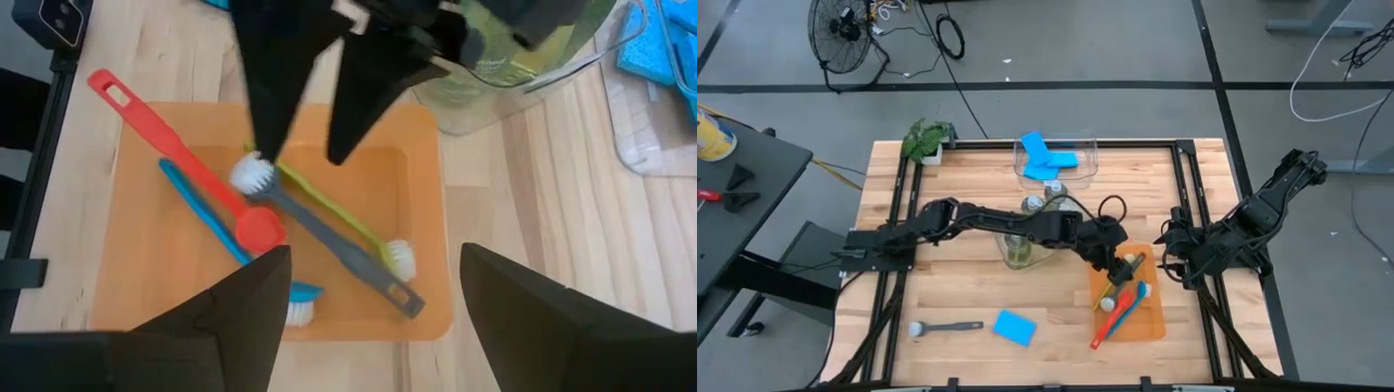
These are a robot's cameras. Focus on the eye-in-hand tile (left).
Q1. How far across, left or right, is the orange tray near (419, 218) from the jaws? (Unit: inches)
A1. right by 2.4 inches

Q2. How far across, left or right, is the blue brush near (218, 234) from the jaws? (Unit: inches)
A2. left by 4.8 inches

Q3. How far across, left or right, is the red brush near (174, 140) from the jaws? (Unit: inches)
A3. left by 5.9 inches

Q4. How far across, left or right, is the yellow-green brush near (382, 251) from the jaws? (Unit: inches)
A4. right by 0.9 inches

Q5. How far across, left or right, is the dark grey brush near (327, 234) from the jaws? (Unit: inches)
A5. left by 1.1 inches

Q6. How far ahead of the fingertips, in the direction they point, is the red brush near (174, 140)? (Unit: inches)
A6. 7.4 inches

